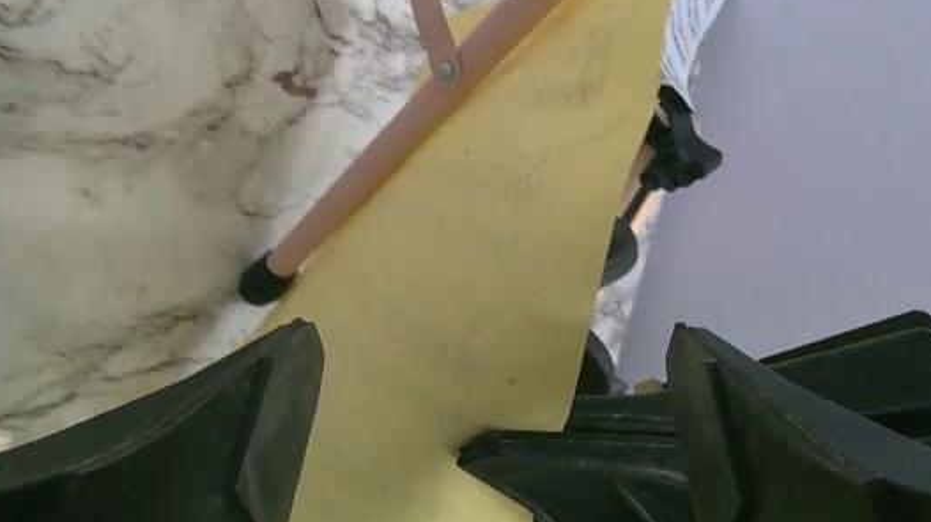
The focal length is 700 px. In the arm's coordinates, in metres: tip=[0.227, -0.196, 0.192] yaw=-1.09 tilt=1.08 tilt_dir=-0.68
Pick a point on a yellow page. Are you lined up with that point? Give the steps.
Yellow page: at (450, 298)
Where the gripper would land, going straight down: (36, 175)
Offset right in the image: about 0.016 m
Offset up in the image: about -0.006 m
Image right, in the arm's axes = (cos(yaw), sin(yaw)) = (cos(-1.09), sin(-1.09)) = (0.462, -0.887)
Image up, in the arm's axes = (-sin(yaw), cos(yaw)) = (0.887, 0.462)
Move = offset right * image right + offset up * image up = 0.016 * (0.462, -0.887) + (-0.006) * (0.887, 0.462) = (0.002, -0.017) m
Target = tip + move = (0.227, -0.196) + (0.002, -0.017) = (0.229, -0.213) m
Length of the move = sqrt(0.002^2 + (-0.017)^2) = 0.017 m
Lined up (within 0.02 m)? 0.017 < 0.02, so yes
